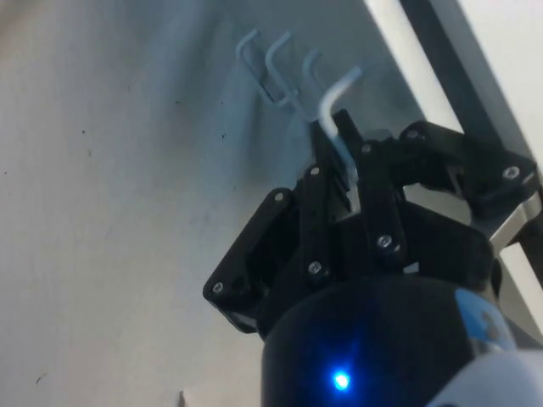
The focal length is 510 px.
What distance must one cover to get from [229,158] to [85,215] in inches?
5.99

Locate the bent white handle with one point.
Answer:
[326, 108]

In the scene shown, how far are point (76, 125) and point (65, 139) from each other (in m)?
0.016

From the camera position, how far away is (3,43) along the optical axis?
0.435m

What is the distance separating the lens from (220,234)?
0.555 m

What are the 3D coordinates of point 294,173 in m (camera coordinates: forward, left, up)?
(0.554, -0.023, 0.042)

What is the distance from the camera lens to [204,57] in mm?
484

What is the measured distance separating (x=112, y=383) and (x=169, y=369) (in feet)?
0.207

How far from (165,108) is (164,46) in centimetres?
5.7

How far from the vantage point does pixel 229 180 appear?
21.10 inches

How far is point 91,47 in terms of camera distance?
45.5cm

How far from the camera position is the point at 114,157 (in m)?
0.494

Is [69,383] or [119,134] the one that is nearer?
[119,134]

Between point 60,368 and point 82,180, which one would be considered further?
point 60,368

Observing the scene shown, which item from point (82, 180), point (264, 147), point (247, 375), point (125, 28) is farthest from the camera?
point (247, 375)

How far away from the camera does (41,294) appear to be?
52.0cm

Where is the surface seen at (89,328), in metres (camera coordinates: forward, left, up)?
(0.549, 0.194, -0.123)

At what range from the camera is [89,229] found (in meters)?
0.512
